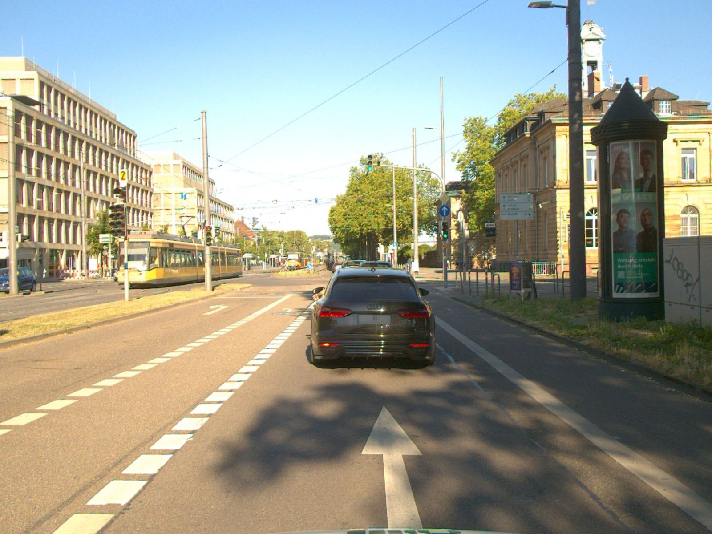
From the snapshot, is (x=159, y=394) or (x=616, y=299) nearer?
(x=159, y=394)

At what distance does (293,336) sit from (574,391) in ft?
23.3

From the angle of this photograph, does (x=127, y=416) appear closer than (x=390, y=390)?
Yes

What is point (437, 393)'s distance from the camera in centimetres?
839

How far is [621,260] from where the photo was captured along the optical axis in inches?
641

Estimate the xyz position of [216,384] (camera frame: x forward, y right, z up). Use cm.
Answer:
(886, -171, -138)

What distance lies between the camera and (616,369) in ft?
33.2

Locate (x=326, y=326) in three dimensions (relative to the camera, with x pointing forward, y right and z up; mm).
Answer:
(9778, -402, -774)

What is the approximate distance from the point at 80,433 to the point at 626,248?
516 inches

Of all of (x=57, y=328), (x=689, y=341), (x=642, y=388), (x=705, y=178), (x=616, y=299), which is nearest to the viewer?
(x=642, y=388)

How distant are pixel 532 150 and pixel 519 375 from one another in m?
47.9

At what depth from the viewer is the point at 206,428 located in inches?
262

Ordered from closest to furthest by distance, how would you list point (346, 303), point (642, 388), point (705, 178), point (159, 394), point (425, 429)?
point (425, 429), point (159, 394), point (642, 388), point (346, 303), point (705, 178)

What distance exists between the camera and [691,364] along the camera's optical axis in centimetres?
947

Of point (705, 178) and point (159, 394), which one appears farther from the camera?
point (705, 178)

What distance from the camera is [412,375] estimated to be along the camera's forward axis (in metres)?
9.71

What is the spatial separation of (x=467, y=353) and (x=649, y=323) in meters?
4.51

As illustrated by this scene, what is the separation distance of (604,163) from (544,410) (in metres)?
10.5

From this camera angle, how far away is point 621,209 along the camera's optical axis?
53.3 feet

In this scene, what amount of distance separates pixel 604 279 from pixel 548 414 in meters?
10.2

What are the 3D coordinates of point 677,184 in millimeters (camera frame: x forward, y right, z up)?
(49772, 22450, 5474)

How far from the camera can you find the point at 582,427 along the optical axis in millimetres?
6742

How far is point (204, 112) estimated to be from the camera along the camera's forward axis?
118 feet
